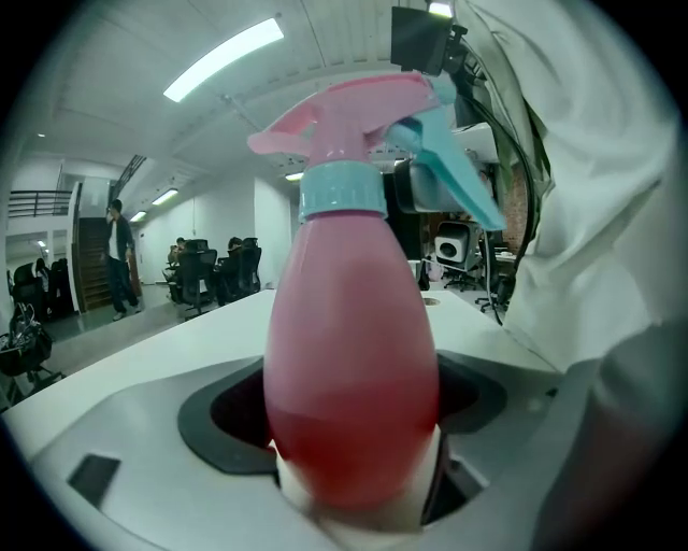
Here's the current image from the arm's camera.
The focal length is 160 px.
- Checking: how far is point 269,307 from my camera right now, in centimetres?
- approx. 45.4 cm
